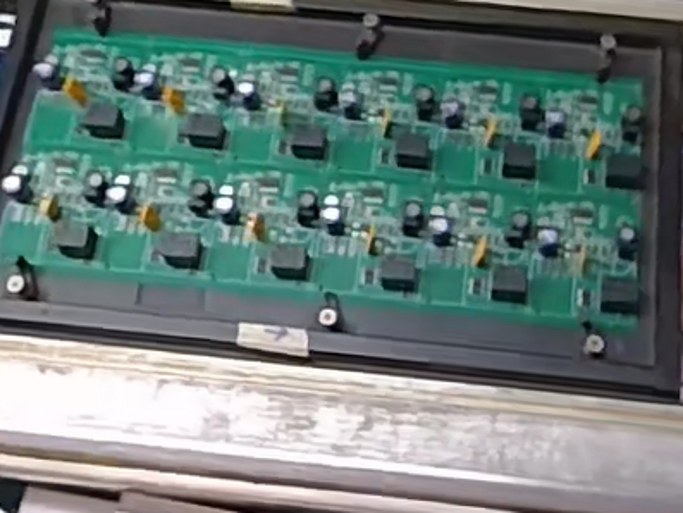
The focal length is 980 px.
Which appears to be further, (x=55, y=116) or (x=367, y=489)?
(x=55, y=116)

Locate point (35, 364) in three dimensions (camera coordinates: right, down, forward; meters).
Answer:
(-0.133, 0.047, 0.432)

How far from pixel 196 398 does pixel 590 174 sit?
0.213 meters

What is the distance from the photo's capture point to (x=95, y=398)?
422mm

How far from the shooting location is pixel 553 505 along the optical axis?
1.298ft

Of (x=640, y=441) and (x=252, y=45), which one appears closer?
(x=640, y=441)

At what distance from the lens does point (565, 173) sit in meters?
0.466

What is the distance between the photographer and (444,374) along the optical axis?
42.6 cm

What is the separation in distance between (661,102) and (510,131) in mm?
79

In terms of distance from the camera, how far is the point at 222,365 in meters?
0.431

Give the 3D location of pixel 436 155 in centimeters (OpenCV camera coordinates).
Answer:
(4.6, -4.9, 47.4)

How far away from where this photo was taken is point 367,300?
1.455 feet

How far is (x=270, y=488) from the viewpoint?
0.417 meters

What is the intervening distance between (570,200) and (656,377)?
9.5 centimetres

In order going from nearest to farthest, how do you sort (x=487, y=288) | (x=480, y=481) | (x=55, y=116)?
(x=480, y=481) → (x=487, y=288) → (x=55, y=116)

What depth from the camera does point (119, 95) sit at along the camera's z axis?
493 millimetres

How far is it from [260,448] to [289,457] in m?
0.014

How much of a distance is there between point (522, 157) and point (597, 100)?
5.9 cm

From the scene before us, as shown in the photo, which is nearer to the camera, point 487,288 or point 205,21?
point 487,288

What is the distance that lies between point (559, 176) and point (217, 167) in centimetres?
16.5

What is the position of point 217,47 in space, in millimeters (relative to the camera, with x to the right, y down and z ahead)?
(-63, -107, 511)

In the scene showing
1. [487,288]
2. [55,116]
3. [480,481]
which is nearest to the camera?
[480,481]

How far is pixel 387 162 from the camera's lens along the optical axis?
18.61 inches
